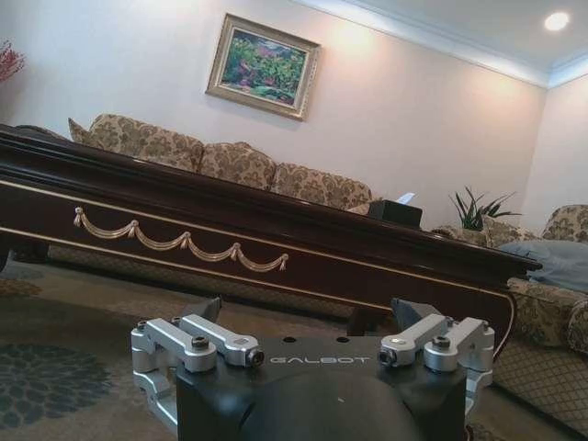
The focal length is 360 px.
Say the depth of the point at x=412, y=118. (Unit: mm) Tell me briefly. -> Seen from the camera, the point at x=412, y=118 lies at a depth of 2926 millimetres.
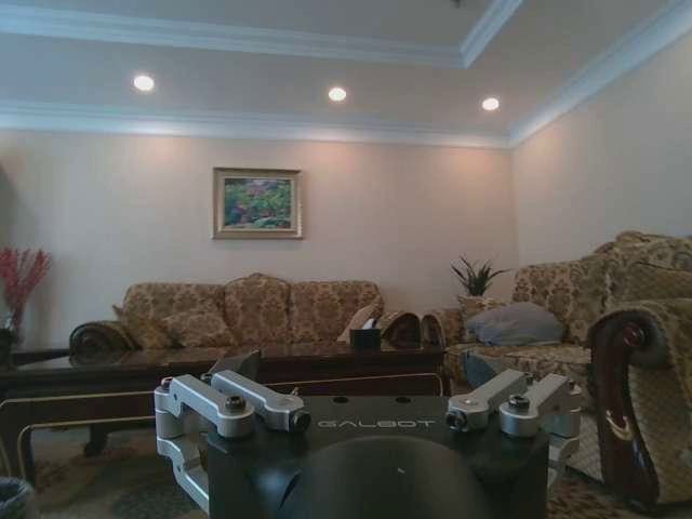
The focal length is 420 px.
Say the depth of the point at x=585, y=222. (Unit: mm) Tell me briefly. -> Seen from the camera, the point at x=585, y=222 lies at a depth of 3226 millimetres.
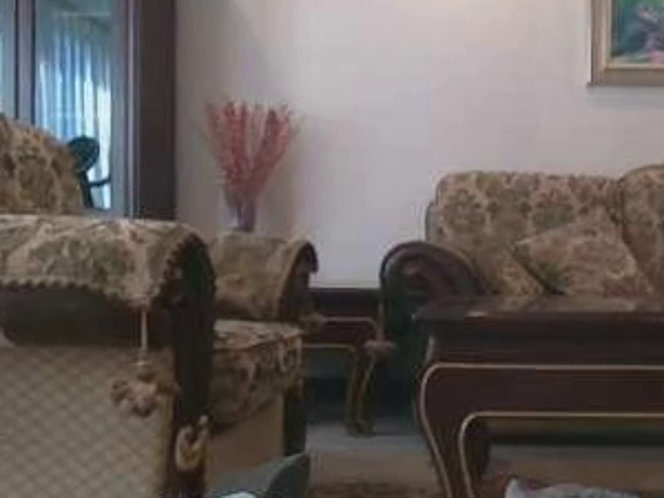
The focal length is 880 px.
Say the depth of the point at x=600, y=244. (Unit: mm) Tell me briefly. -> Seen from the camera, the point at x=600, y=244 lies at a depth of 2974 millimetres.
